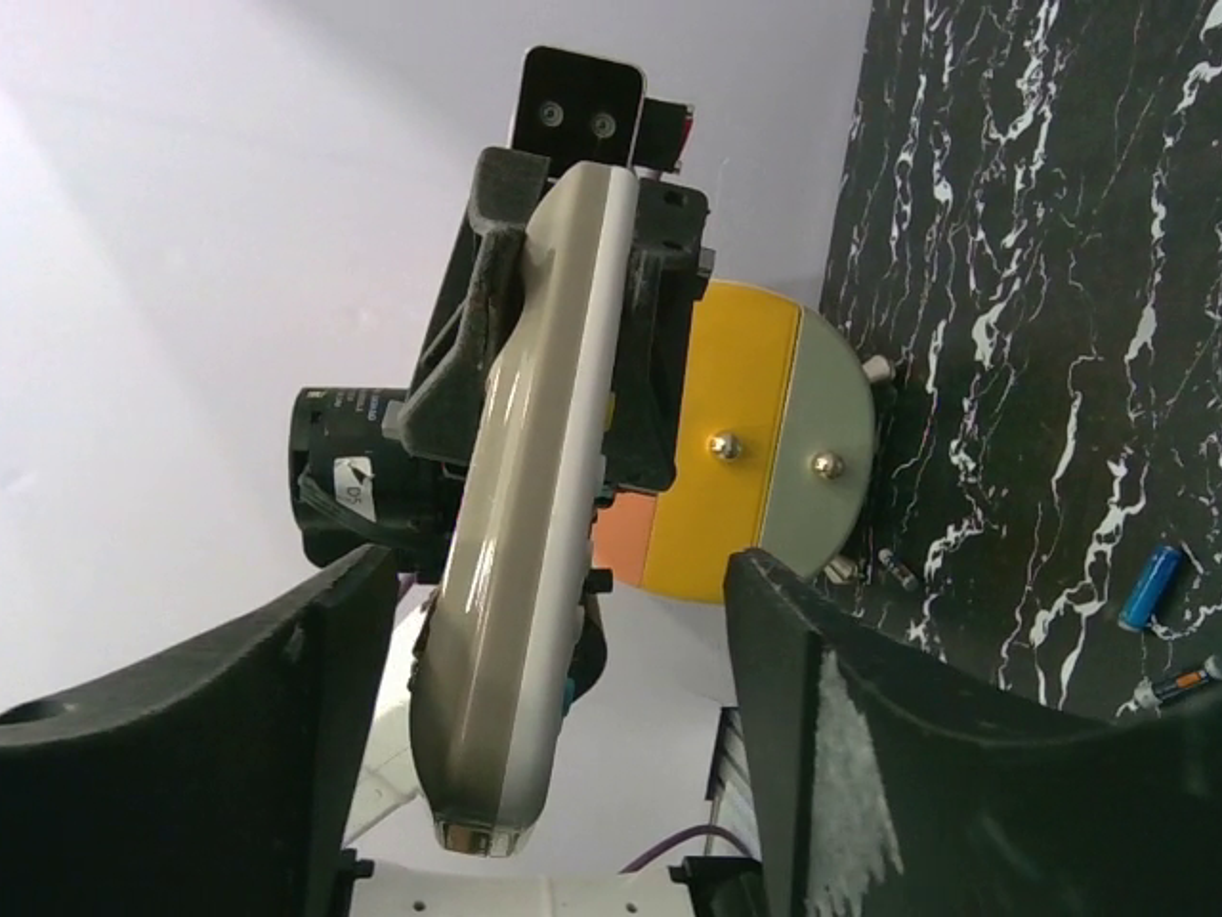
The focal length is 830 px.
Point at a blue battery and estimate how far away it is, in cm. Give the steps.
Position in the image: (1161, 564)
Opposite edges: (1131, 629), (1172, 547)
Size in the image = sqrt((1172 - 1131)**2 + (629 - 547)**2) = 92 px
Actual size ~ 4.2 cm
Distance = focal length * actual size / size in the image = 830 * 4.2 / 92 = 37.9 cm
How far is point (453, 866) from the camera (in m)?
0.78
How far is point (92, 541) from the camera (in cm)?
69.9
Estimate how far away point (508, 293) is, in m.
0.16
